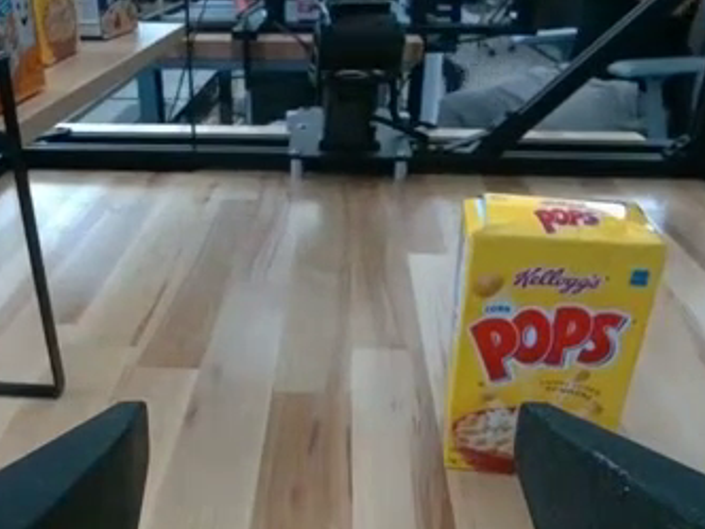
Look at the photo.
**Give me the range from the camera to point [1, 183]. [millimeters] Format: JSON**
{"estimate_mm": 686}

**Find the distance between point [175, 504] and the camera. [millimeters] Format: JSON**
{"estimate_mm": 297}

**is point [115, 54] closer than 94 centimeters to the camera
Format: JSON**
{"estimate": true}

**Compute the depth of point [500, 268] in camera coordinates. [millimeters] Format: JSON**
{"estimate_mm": 284}

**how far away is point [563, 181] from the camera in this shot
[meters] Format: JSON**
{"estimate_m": 0.740}

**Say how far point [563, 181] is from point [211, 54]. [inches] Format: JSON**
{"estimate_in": 49.6}

